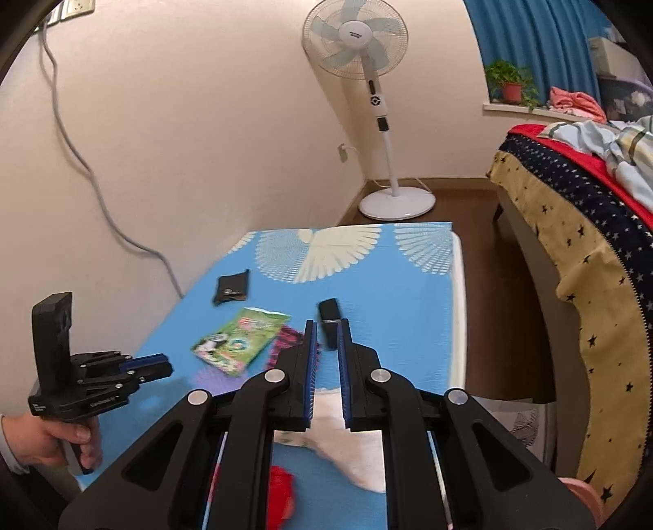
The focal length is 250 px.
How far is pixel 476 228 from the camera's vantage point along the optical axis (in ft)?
3.112

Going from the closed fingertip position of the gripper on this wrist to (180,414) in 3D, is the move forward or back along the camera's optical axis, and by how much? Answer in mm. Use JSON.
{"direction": "back", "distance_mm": 74}

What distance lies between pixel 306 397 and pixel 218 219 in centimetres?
51.4

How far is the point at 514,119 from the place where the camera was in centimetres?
85.8

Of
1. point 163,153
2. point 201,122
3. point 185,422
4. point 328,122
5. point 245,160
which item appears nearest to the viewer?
point 185,422

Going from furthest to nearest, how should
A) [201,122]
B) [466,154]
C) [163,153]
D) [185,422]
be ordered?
[466,154], [201,122], [163,153], [185,422]

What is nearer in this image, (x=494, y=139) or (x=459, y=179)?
(x=494, y=139)

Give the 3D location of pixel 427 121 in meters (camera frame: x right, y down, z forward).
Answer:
(0.532, -0.766, 1.074)

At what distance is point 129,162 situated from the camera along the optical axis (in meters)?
0.298

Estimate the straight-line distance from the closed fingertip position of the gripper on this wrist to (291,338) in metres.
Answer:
0.137

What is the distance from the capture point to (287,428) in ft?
0.217

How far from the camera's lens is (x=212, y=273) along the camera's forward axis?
478 millimetres

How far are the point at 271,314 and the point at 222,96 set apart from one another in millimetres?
521

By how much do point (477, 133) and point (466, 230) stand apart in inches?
23.07

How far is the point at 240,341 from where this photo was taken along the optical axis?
30.2 centimetres

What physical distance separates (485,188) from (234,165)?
1.308m

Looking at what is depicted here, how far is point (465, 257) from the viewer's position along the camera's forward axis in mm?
832

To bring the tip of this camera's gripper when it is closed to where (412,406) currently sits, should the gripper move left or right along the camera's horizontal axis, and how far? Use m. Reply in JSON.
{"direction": "right", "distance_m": 0.025}

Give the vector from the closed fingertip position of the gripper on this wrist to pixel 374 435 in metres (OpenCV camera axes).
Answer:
(0.037, 0.095, 0.033)

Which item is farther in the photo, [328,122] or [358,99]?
[358,99]

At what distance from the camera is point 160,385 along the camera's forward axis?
0.901 feet

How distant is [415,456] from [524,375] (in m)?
0.640

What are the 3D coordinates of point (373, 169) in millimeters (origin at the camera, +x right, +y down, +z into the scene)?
(273, -576, 1371)

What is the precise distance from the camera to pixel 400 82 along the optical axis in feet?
3.215

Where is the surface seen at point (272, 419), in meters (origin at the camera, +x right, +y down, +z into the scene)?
(-0.016, 0.046, 0.065)

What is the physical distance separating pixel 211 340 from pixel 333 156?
95.1 cm

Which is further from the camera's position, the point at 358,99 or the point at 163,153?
the point at 358,99
